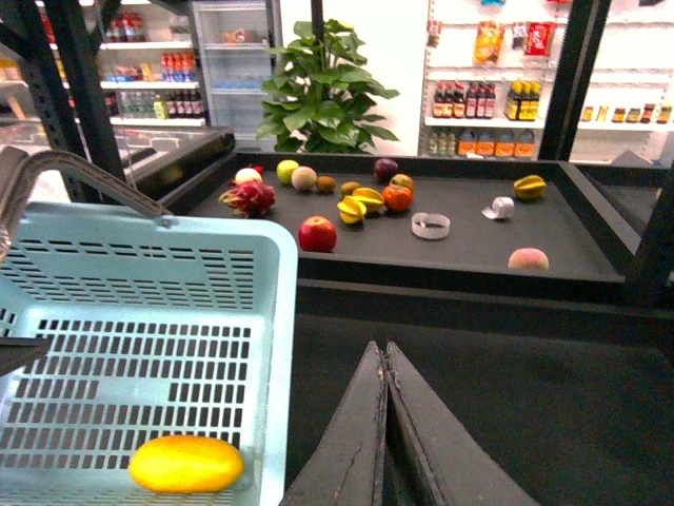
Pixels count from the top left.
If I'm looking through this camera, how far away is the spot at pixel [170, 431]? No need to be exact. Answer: approximately 503 millimeters
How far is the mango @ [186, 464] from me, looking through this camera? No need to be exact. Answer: approximately 439 millimeters
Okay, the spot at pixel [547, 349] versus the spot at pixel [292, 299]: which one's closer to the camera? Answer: the spot at pixel [292, 299]
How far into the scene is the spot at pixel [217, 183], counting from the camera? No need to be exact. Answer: approximately 1410 millimeters
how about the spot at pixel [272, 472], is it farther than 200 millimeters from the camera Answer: yes
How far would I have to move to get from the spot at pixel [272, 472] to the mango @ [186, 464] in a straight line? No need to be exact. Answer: approximately 173 millimeters
